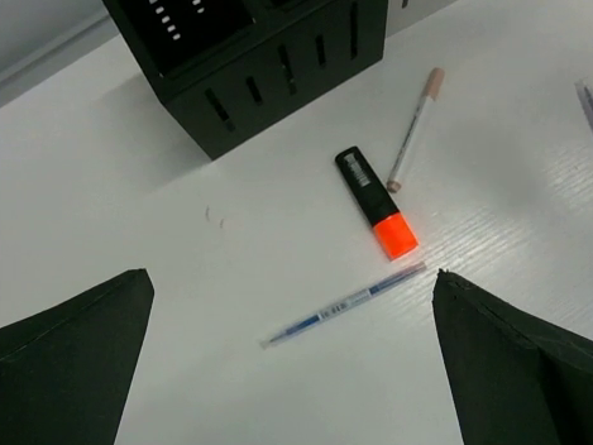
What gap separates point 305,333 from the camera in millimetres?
424

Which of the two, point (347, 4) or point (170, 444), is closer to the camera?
point (347, 4)

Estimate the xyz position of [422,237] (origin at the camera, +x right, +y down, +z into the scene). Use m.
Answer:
(0.110, 0.013, 0.428)

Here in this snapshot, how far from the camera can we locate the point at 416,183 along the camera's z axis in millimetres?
439

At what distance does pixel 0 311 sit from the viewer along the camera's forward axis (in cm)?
46.3

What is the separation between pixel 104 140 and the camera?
1.596 feet

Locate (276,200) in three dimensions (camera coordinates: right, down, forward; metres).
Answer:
(-0.018, -0.020, 0.452)

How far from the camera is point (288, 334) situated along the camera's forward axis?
42.5 cm

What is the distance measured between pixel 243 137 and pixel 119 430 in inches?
10.93

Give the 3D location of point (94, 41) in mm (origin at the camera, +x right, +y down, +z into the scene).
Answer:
(-215, -193, 530)

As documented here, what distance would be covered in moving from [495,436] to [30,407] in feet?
0.293

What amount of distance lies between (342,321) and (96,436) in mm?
320

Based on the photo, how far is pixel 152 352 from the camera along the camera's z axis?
17.21 inches

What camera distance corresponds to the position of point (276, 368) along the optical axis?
0.421m

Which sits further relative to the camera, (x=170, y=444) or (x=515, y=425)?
(x=170, y=444)

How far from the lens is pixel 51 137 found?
495 mm

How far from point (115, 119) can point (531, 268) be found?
1.341 feet

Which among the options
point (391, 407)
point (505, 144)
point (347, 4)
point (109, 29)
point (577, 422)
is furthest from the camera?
point (109, 29)

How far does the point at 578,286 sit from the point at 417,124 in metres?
0.193

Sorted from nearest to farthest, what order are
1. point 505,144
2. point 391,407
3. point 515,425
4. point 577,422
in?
point 577,422, point 515,425, point 391,407, point 505,144

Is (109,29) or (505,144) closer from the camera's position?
(505,144)

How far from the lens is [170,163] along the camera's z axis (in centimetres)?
47.2

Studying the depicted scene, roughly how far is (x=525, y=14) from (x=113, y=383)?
487 millimetres
